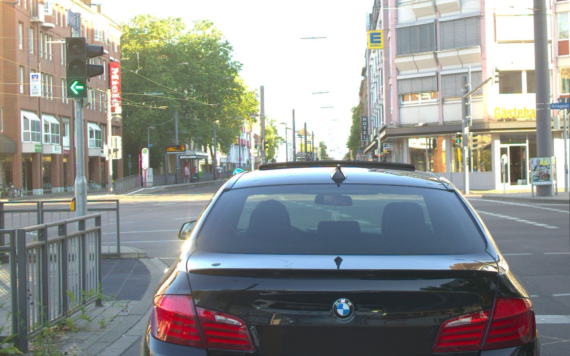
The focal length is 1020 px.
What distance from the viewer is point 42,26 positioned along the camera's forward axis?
80.0 meters

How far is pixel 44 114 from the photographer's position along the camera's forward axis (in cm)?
7795

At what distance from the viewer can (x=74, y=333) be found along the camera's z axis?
8.79 meters

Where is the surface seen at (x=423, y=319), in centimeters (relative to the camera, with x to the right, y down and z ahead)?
(53, 55, 388)

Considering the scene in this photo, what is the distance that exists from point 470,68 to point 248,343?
5472 cm

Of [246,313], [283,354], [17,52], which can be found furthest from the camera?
[17,52]

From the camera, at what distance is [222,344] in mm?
3931

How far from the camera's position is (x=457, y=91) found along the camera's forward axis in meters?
58.0

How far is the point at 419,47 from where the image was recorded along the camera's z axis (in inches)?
2540

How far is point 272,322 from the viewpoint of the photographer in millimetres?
3795

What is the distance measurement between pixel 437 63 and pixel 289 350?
56.2 meters

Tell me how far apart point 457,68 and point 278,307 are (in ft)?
181

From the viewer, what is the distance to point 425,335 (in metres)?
3.80

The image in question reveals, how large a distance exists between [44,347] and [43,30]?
75.2m

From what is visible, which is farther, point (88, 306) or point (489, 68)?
point (489, 68)

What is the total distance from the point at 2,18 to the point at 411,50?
95.2 feet

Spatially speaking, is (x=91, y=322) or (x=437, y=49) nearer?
(x=91, y=322)

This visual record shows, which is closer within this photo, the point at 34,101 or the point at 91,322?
the point at 91,322

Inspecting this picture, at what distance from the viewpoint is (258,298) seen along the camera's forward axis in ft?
13.3

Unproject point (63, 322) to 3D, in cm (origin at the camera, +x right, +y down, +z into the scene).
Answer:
(-181, 121, 841)

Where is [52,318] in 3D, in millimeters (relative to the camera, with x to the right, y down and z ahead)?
(-1738, 1076, 7659)

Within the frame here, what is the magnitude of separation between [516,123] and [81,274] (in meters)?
48.4

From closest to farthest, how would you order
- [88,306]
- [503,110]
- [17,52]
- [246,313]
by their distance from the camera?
1. [246,313]
2. [88,306]
3. [503,110]
4. [17,52]
